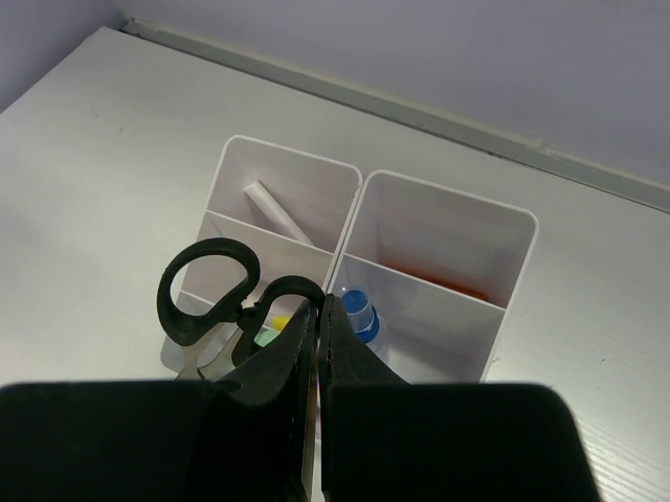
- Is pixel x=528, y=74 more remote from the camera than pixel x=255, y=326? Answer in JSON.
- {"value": true}
